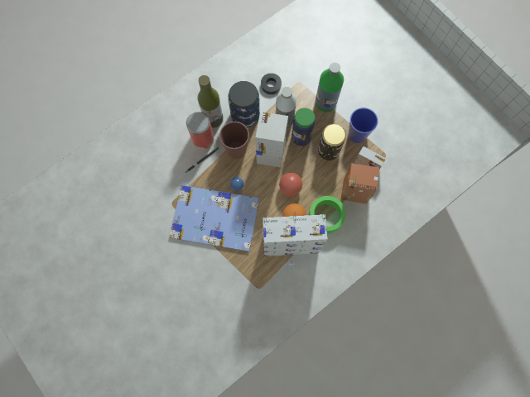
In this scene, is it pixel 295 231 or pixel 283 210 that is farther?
pixel 283 210

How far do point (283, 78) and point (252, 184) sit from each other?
1.179ft

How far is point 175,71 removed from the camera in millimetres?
2377

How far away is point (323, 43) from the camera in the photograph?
1525 millimetres

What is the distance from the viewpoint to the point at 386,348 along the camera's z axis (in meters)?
2.02

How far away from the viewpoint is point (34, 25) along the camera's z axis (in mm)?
2452

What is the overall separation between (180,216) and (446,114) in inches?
33.74

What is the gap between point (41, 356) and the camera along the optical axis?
127.0 centimetres

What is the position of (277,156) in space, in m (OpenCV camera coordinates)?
(0.033, -0.117, 1.330)

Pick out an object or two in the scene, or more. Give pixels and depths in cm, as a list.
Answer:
- box [369,158]: 133.5 cm

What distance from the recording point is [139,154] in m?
1.42

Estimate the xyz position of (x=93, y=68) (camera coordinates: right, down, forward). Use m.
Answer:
(-0.854, -0.651, 2.384)

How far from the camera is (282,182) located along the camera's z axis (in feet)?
4.39

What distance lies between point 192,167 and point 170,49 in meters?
1.23

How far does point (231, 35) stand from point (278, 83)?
1.10 meters

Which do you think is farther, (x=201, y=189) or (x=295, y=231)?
(x=201, y=189)

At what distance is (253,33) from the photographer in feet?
5.04
